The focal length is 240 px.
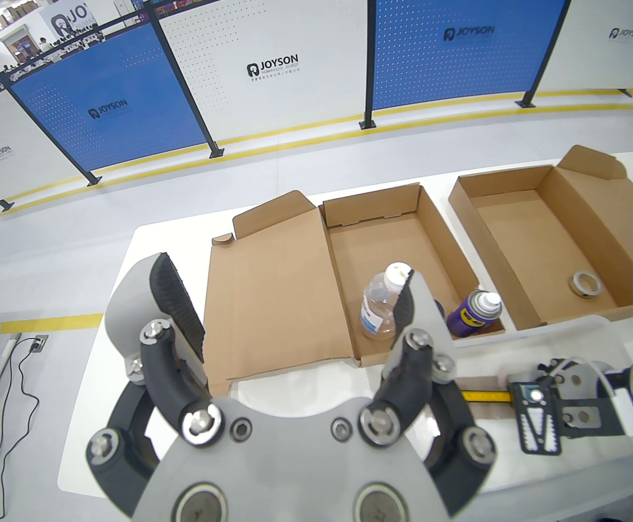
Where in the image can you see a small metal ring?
[584, 283]

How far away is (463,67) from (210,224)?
2509 millimetres

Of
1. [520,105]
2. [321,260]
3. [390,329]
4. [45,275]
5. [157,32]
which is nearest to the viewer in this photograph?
[390,329]

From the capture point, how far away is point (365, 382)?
1.227 feet

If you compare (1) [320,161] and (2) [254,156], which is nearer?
(1) [320,161]

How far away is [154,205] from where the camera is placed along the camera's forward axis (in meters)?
2.028

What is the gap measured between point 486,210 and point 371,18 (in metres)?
1.924

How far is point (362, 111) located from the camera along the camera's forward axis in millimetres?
2125

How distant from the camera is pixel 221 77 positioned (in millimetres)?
1830

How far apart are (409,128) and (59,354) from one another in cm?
311.9

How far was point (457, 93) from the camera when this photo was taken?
6.554ft

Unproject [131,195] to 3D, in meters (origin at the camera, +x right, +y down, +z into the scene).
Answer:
(-1.585, -0.651, 2.170)

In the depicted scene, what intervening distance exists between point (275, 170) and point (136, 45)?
1.368 metres

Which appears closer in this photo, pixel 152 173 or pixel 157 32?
pixel 157 32

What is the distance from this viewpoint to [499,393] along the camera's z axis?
1.078 feet

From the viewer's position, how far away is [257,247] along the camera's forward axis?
514 millimetres

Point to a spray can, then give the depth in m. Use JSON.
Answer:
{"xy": [475, 312], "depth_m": 0.311}

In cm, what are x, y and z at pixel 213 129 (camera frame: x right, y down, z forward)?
(-81.8, -127.0, 219.5)

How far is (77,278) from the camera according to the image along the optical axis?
66.12 inches

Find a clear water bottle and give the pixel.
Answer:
[380, 306]
